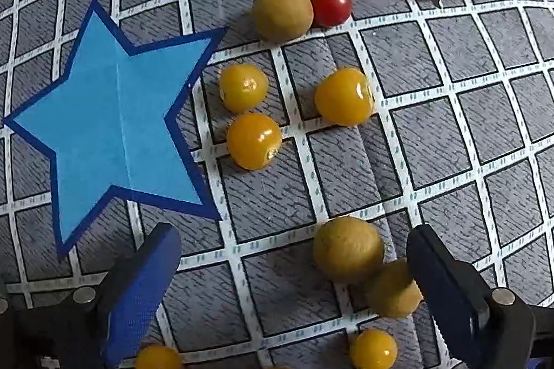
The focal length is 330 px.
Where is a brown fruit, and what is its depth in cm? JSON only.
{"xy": [348, 247], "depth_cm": 11.2}
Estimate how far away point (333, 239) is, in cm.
11.4
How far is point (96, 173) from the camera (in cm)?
13.4
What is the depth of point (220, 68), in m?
0.147
